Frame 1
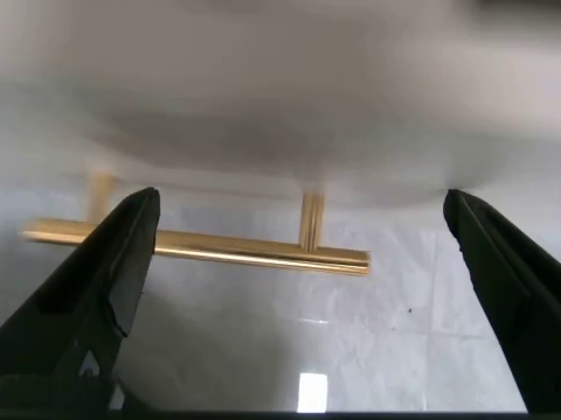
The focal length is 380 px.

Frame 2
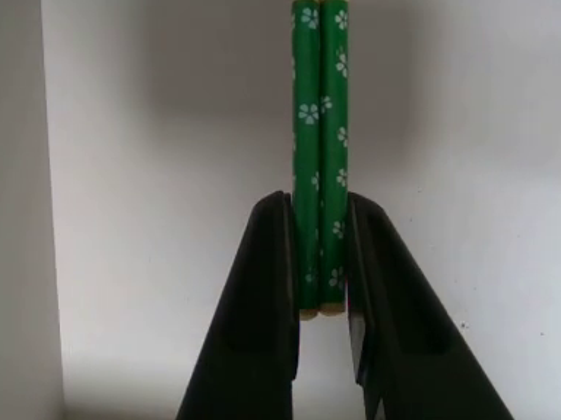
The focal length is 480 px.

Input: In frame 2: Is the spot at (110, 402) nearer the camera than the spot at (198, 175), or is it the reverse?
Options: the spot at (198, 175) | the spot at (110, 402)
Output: the spot at (198, 175)
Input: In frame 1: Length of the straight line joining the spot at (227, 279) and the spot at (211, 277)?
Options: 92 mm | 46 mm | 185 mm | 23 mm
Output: 23 mm
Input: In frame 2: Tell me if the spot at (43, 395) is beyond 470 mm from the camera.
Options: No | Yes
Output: No
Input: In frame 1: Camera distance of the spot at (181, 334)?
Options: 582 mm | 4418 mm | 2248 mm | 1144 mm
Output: 582 mm
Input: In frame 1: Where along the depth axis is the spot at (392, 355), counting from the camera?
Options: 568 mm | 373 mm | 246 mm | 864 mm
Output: 568 mm
